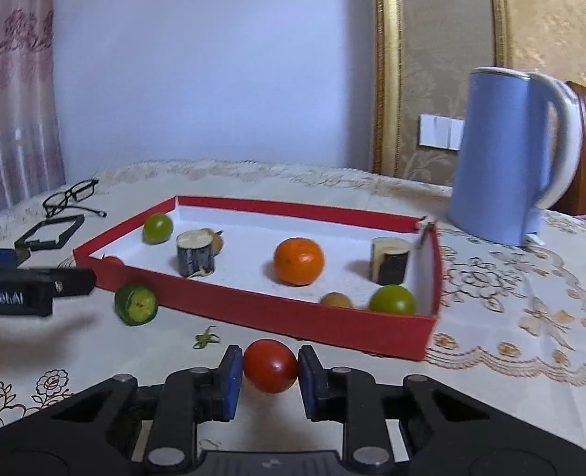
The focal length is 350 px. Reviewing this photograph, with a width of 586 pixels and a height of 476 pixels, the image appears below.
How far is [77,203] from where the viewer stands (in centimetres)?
56.5

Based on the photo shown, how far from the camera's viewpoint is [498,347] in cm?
21.8

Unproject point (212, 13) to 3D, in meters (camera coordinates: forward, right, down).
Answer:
(0.949, -0.245, -0.744)

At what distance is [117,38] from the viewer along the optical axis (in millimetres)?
1011

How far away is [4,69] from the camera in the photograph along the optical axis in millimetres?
859

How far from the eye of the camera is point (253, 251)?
0.358 metres

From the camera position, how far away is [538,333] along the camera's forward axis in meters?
0.230

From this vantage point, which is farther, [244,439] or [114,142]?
[114,142]

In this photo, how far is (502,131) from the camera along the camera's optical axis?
37.1 centimetres

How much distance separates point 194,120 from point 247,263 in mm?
910

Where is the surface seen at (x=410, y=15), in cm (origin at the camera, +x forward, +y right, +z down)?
(79.5, 33.6, -63.0)

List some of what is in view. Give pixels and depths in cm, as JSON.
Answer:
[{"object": "small red tomato", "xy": [271, 366], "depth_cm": 12.5}]

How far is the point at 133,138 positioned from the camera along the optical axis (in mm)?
1144

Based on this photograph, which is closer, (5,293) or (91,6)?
(5,293)

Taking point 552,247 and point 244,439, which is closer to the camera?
point 244,439

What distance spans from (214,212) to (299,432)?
1.049 ft

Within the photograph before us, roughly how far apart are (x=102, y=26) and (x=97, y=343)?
131.0cm

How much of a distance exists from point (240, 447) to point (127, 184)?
65.3 centimetres
